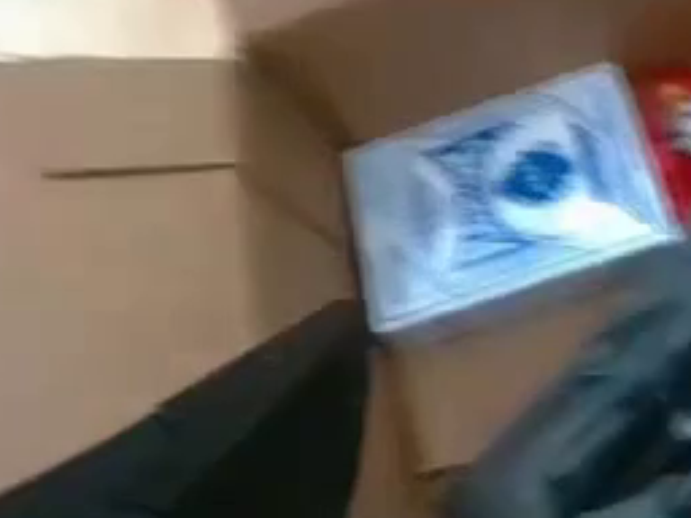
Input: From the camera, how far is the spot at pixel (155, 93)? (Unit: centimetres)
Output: Approximately 24.5 cm.
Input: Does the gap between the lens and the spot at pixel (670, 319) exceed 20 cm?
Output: Yes.
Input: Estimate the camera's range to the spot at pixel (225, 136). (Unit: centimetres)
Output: Roughly 24.0 cm.
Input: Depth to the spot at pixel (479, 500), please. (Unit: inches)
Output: Roughly 10.1 in.
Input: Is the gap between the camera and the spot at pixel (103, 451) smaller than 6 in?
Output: Yes.
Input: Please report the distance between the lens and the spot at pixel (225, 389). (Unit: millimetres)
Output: It's 83 mm away.
